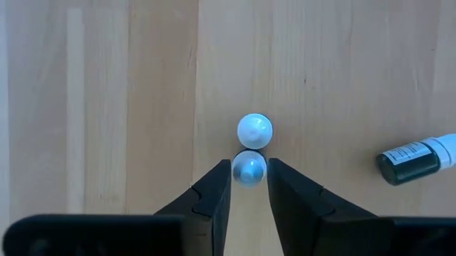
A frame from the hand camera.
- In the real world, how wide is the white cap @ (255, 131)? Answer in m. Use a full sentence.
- To grasp the white cap @ (255, 131), the gripper must open about 0.018 metres.
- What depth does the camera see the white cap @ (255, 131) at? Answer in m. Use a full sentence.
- The range from the camera to the white cap @ (255, 131) is 0.115 metres.
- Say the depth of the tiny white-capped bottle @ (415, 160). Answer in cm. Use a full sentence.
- The distance from the camera to the tiny white-capped bottle @ (415, 160) is 11.8 centimetres.
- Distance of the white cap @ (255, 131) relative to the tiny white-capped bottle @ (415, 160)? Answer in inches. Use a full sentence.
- The distance of the tiny white-capped bottle @ (415, 160) from the white cap @ (255, 131) is about 3.3 inches.
